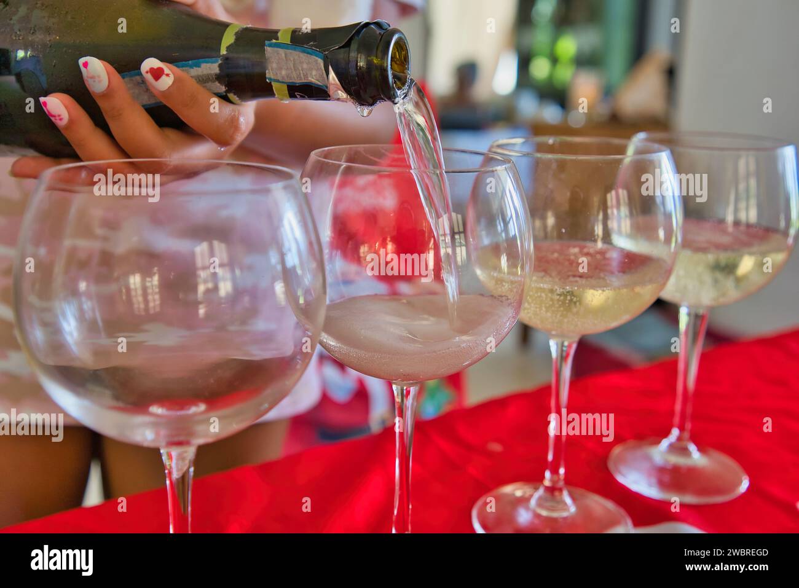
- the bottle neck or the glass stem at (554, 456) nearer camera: The bottle neck
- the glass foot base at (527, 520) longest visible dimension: 3.0 in
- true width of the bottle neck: 1.2 in
